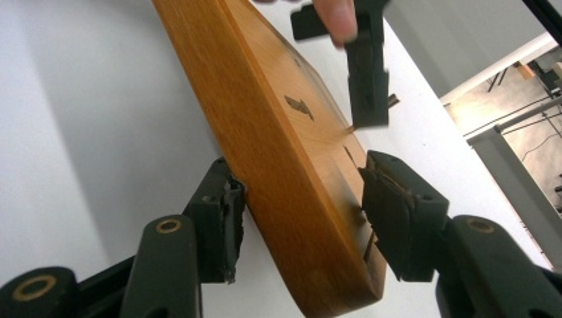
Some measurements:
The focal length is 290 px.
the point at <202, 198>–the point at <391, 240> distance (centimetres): 5.3
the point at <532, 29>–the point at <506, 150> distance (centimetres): 55.3
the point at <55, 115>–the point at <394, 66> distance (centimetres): 38.2
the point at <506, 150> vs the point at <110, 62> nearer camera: point at <110, 62>
